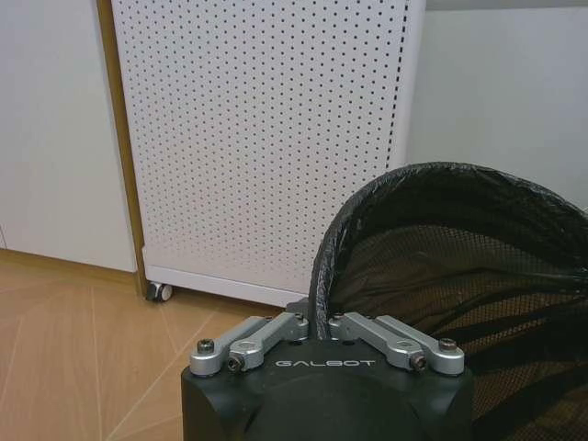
### Find the distance between the surface at (6, 199) and the camera. Give it in m.
Roughly 0.883 meters.

### Find the distance between the surface at (43, 390) and the camera. Give it in m.
Roughly 0.624 meters.

### The surface at (137, 151) is less than 1 meter from camera, true? True or false?
True.

### Give the 3D distance separating the surface at (118, 144) and the surface at (43, 390). Give it in m.
Roughly 0.475 meters.

### Out of the surface at (310, 126) and the surface at (118, 144), which one is the farther away?
The surface at (118, 144).

### What is the Euclidean distance between the surface at (275, 294) and the surface at (310, 126), in m?
Roughly 0.358 meters.

### Check whether the surface at (275, 294) lies at a greater depth than the surface at (458, 94). True or false?
False.

